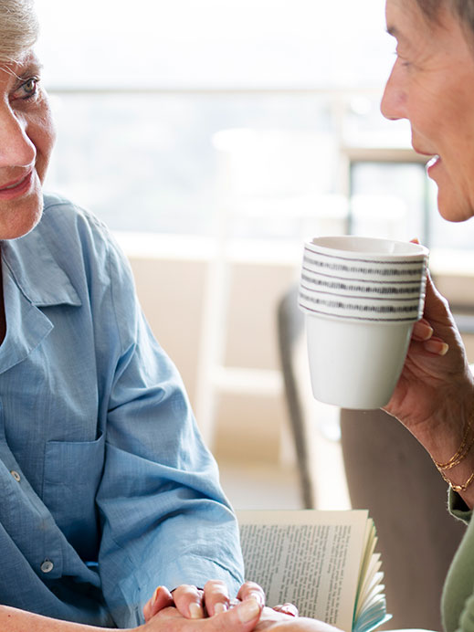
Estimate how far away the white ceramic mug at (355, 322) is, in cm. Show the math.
Edge pixels: (362, 236), (362, 410)
Real size ~ 13.9 cm
Apparent size = 410 - 236 = 174 px
Focal length ~ 1710 px
Depth = focal length * real size / apparent size = 1710 * 13.9 / 174 = 136.6 cm
